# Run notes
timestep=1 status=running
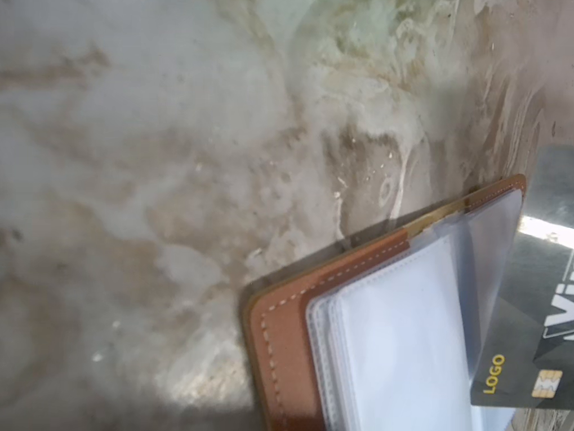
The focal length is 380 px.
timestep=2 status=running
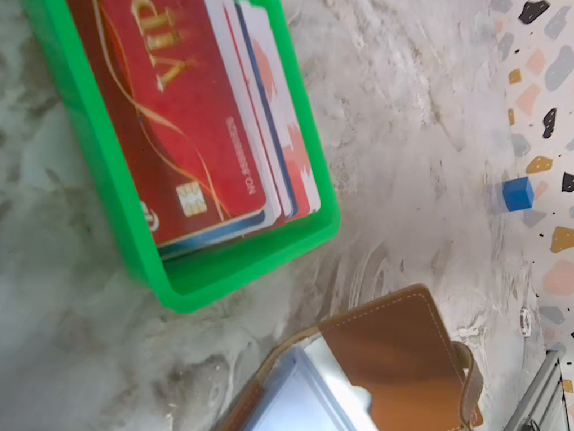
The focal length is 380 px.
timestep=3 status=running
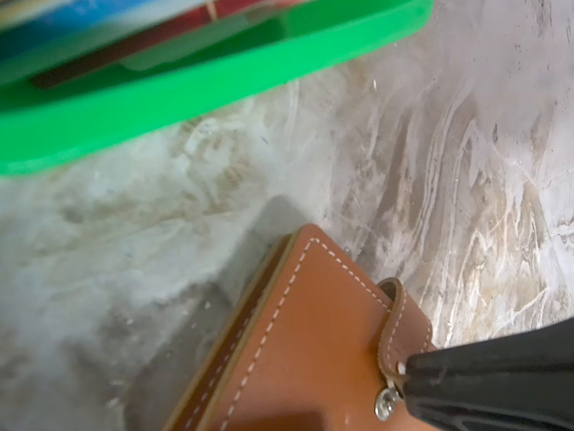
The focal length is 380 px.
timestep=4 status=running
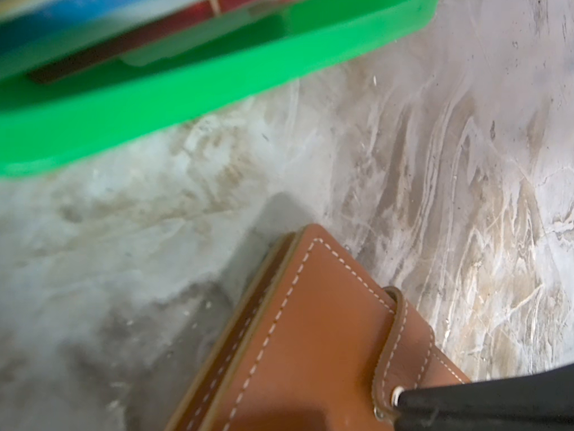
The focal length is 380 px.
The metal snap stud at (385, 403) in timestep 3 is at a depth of one hundred six millimetres.
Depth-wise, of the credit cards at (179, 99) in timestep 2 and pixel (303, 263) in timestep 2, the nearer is the credit cards at (179, 99) in timestep 2.
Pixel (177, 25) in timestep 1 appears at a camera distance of seventy-six millimetres.
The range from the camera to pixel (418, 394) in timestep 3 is eighty-nine millimetres.
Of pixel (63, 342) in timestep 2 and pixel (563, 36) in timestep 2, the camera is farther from pixel (563, 36) in timestep 2.
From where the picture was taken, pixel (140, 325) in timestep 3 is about eighty-five millimetres away.
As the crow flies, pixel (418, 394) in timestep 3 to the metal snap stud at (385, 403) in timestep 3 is twenty-one millimetres.
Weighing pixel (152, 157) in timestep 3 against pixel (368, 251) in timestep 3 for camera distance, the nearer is pixel (152, 157) in timestep 3.
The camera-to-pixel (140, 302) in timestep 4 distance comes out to eighty-four millimetres.
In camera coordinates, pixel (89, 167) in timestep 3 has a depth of eighty-two millimetres.
